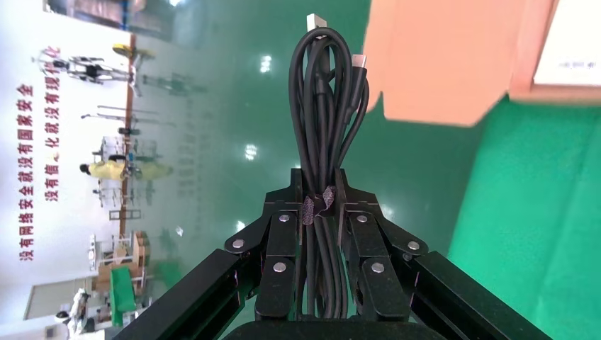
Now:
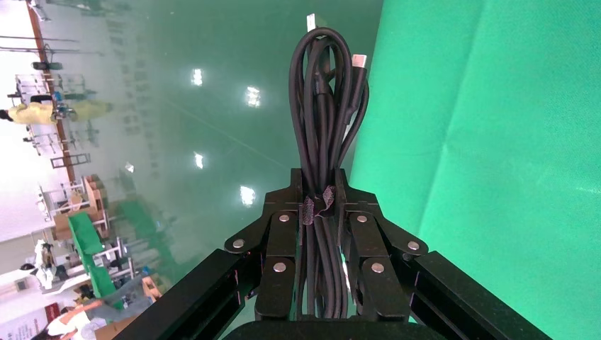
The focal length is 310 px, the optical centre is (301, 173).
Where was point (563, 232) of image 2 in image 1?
out of view
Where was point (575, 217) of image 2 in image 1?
out of view
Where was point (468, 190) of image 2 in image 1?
out of view
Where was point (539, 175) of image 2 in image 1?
out of view
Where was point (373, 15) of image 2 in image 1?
[460, 164]
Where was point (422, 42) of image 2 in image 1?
[508, 195]
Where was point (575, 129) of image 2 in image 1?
out of view
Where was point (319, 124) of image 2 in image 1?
moved
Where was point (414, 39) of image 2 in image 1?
[499, 191]
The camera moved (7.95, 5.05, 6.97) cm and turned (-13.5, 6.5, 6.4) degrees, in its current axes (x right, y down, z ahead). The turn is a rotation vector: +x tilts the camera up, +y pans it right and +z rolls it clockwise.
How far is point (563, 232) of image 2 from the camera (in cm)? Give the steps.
In image 1: out of view, so can't triangulate
Depth ≈ 29.3 cm
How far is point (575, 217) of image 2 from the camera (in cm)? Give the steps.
In image 1: out of view, so can't triangulate
Depth ≈ 28.4 cm
